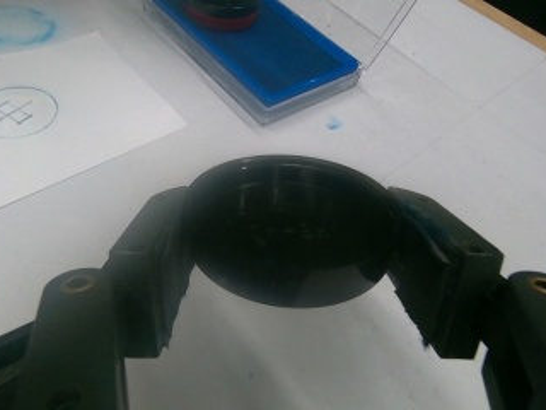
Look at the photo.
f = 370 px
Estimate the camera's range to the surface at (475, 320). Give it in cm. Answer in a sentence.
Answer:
The camera is 7.5 cm from the surface at (475, 320).
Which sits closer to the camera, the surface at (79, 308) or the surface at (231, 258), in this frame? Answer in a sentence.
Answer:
The surface at (79, 308) is in front.
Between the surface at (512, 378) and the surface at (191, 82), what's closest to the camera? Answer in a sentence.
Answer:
It's the surface at (512, 378).
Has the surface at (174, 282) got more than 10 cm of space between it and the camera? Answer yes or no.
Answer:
no
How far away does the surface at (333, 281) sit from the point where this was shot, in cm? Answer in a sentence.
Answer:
I'd say 8.1 cm.
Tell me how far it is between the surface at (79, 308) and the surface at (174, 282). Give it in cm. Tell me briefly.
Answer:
Approximately 2.3 cm.
